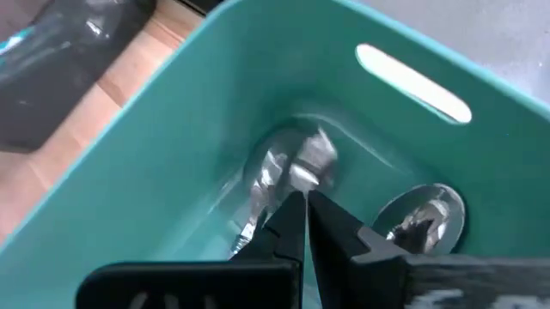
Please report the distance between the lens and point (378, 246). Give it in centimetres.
Approximately 6.3 cm

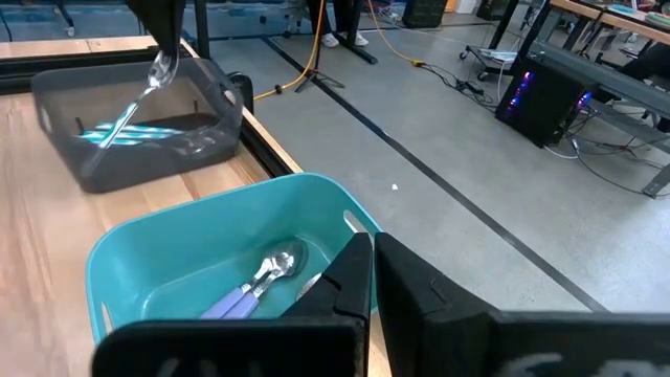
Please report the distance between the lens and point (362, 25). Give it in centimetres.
Approximately 371.9 cm

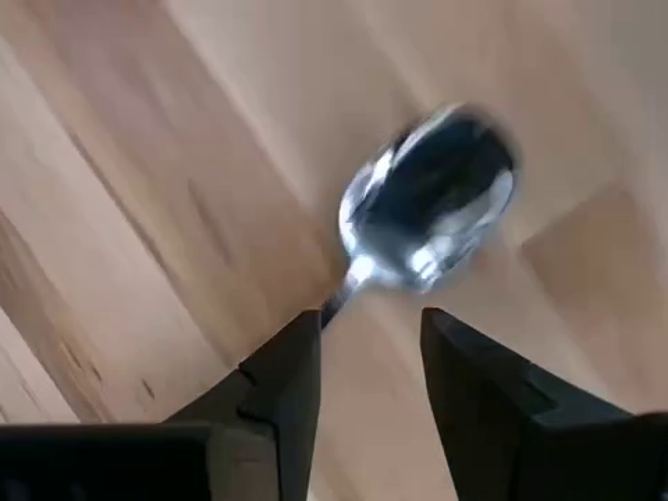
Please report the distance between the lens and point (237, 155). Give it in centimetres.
Approximately 12.8 cm

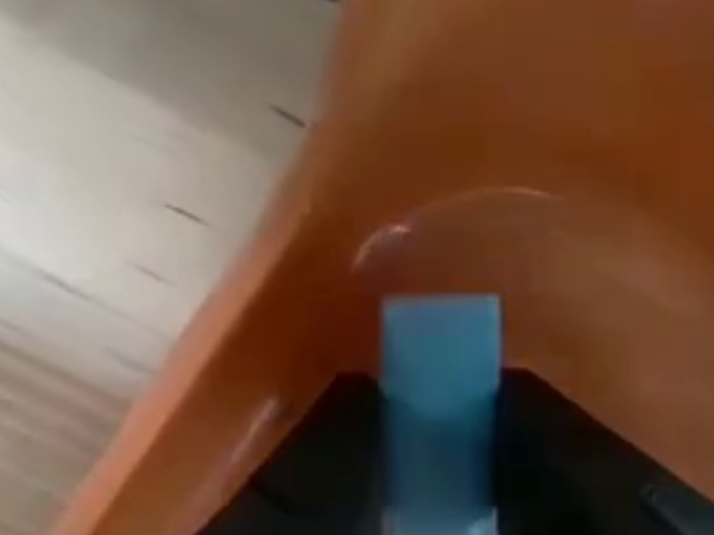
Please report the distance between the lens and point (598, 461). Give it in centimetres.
Approximately 7.8 cm

